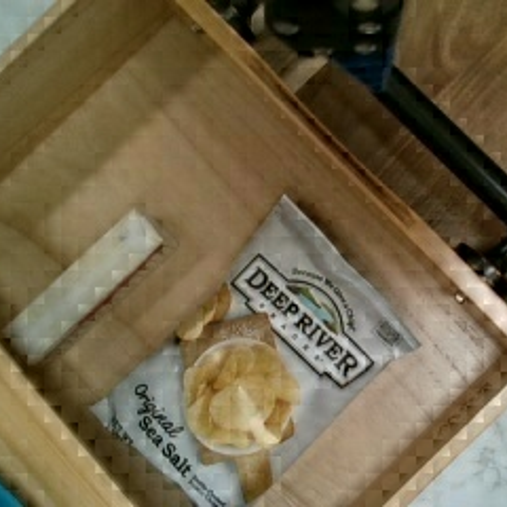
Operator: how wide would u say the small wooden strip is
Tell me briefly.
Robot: Roughly 1.2 inches.
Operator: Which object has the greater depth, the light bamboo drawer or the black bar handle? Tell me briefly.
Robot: the light bamboo drawer
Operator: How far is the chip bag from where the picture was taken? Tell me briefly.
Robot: Depth: 16.0 inches.
